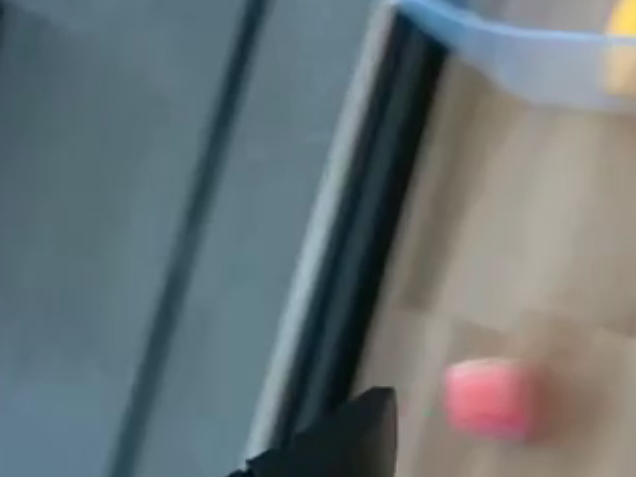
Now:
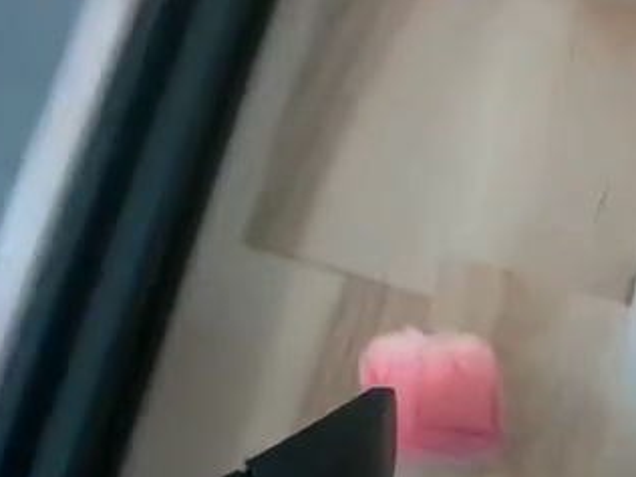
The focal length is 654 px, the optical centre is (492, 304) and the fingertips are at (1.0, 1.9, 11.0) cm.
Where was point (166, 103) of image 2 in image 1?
[356, 228]
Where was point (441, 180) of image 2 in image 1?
[515, 257]
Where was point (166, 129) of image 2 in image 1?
[356, 243]
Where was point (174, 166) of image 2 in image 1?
[360, 264]
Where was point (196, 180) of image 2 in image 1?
[375, 270]
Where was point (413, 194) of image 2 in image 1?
[498, 268]
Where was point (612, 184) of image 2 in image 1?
[629, 248]
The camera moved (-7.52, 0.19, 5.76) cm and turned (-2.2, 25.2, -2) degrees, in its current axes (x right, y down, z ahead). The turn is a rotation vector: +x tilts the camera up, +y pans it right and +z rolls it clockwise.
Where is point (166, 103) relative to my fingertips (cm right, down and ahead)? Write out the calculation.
In image 1: (356, 228)
Lens distortion: small
With the camera's turn undone = (356, 228) rotated by (2.2, -25.2, 2) degrees = (2, 170)
Shift in x = 2 − 166 = -164 px
Pixels from centre = 2 − 492 = -490 px
Depth = (focal length × move right − pixels from centre × move ahead) / shift = (654 × (-7.52) − (-490) × 5.76) / (-164) = (-4918.08 − (-2822.4)) / (-164) = -2095.68 / (-164) = 12.8 cm
Right of the camera = (x − centre x) × depth / focal length = (166 − 492) × 12.8 / 654 = -6.4 cm
Down from the camera = (y − centre y) × depth / focal length = (103 − 304) × 12.8 / 654 = -3.9 cm
Offset = (right, down, depth) − fingertips = (-6.4, -3.9, 12.8) − (1.0, 1.9, 11.0) = (-7.4, -5.8, 1.8) cm
Between the fingers? no
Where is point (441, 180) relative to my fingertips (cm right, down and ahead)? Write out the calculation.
In image 1: (515, 257)
Lens distortion: small
With the camera's turn undone = (515, 257) rotated by (2.2, -25.2, 2) degrees = (214, 222)
Shift in x = 214 − 441 = -227 px
Pixels from centre = 214 − 492 = -278 px
Depth = (focal length × move right − pixels from centre × move ahead) / shift = (654 × (-7.52) − (-278) × 5.76) / (-227) = (-4918.08 − (-1601.28)) / (-227) = -3316.8 / (-227) = 14.6 cm
Right of the camera = (x − centre x) × depth / focal length = (441 − 492) × 14.6 / 654 = -1.1 cm
Down from the camera = (y − centre y) × depth / focal length = (180 − 304) × 14.6 / 654 = -2.8 cm
Offset = (right, down, depth) − fingertips = (-1.1, -2.8, 14.6) − (1.0, 1.9, 11.0) = (-2.1, -4.7, 3.6) cm
Between the fingers? no
